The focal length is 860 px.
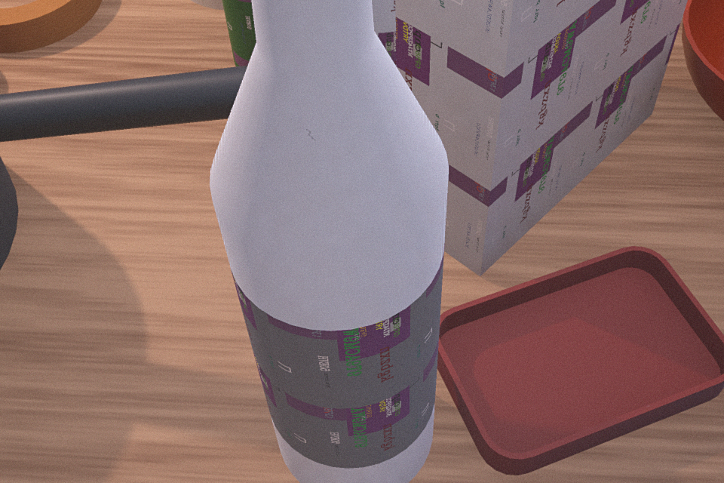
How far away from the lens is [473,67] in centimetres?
36.8

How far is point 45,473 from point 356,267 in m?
0.242

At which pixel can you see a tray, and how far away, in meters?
(578,358), 0.435 meters

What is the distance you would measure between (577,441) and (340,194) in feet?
0.702

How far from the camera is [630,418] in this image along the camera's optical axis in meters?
0.397

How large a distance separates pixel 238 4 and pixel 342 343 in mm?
305

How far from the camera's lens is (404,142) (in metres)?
0.244

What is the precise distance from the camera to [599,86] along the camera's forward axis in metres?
0.446

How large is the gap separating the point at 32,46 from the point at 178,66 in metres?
0.108

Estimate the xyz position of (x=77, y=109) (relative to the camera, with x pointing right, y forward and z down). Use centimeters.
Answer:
(-12.7, 38.2, -5.9)

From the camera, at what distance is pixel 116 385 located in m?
0.439

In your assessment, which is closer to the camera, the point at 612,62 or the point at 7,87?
the point at 612,62

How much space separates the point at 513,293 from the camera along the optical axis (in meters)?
0.445

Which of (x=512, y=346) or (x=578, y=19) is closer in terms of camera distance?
(x=578, y=19)

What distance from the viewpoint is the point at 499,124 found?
14.97 inches

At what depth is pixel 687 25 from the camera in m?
0.503

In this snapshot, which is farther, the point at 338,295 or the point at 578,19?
the point at 578,19

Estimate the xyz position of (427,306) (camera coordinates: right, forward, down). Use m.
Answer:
(0.023, 0.296, 0.023)
